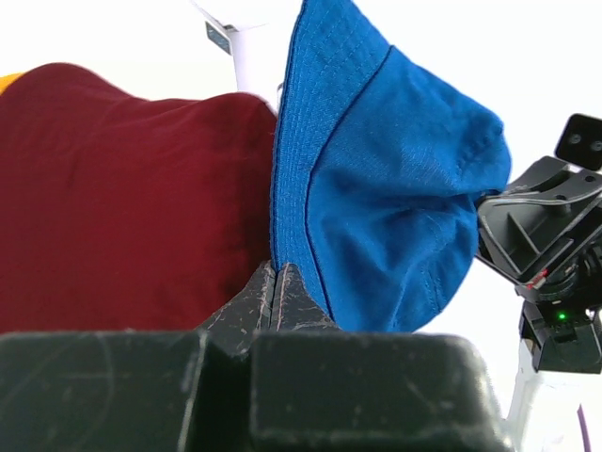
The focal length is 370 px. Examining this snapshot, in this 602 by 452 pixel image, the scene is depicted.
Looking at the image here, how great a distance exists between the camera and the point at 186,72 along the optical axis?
0.585 metres

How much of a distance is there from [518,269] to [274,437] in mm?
305

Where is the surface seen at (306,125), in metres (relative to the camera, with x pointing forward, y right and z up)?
(0.166, 0.005, 0.047)

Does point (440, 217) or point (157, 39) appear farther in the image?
point (157, 39)

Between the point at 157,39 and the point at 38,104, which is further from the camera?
the point at 157,39

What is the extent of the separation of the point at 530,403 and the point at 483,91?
56.3cm

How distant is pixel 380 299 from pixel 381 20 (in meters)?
0.734

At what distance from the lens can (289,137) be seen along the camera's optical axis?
156mm

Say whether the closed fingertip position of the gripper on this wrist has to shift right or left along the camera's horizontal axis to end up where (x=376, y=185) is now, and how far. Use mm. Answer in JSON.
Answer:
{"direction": "right", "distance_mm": 49}

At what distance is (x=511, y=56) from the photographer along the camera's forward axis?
69.6 centimetres

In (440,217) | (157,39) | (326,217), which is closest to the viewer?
(326,217)

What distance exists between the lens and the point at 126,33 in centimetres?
45.3

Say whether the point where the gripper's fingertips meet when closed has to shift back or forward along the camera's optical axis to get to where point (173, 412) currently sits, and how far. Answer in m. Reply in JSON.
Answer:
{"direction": "back", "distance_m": 0.114}

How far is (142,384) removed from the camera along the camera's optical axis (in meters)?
0.032

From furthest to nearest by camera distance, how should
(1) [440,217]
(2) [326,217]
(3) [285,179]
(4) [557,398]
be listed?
1. (4) [557,398]
2. (1) [440,217]
3. (2) [326,217]
4. (3) [285,179]

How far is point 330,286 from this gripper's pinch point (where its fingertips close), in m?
0.038

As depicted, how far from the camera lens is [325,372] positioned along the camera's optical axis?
32 millimetres

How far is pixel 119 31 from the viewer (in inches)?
17.39

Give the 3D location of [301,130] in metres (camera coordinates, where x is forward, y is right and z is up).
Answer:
(0.163, 0.003, 0.044)

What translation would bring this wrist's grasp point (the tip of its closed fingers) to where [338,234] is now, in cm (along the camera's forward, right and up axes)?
(3.6, 2.7, 1.4)

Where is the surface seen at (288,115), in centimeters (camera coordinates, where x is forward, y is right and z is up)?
(15.5, -0.2, 4.8)

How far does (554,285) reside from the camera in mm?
337

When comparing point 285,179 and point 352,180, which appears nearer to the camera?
point 285,179

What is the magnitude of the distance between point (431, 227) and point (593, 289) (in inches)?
9.93

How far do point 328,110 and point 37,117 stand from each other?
0.476ft

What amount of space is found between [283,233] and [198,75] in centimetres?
56.3

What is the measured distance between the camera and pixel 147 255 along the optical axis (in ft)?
0.547
